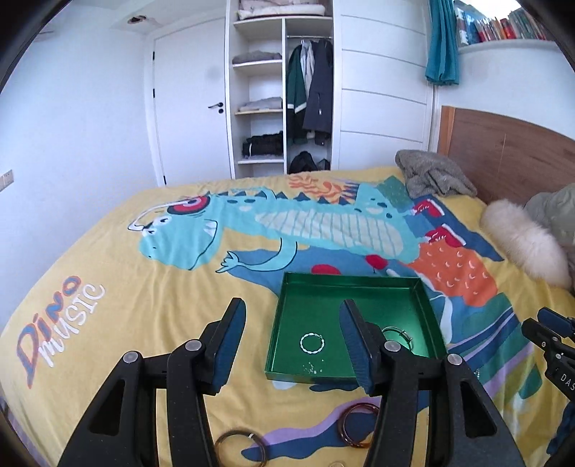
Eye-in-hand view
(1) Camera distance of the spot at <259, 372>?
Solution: Estimated at 11.9 inches.
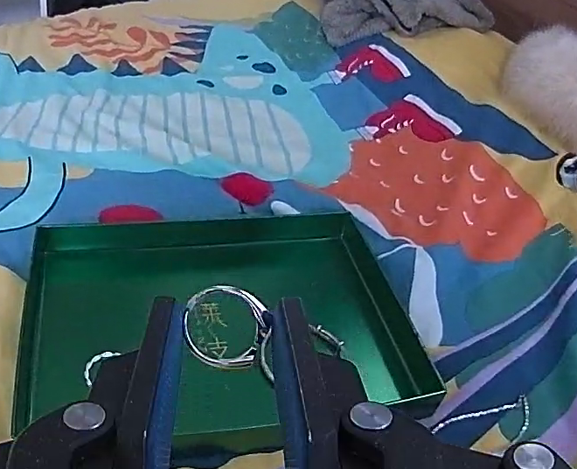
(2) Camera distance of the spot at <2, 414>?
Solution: Estimated at 13.0 inches.
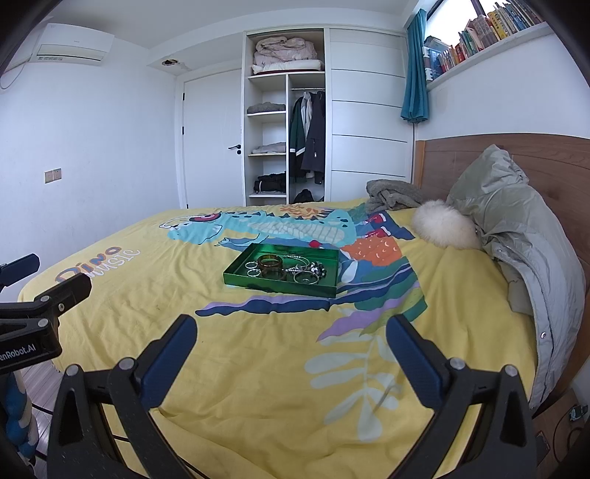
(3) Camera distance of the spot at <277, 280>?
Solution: Estimated at 21.9 inches.
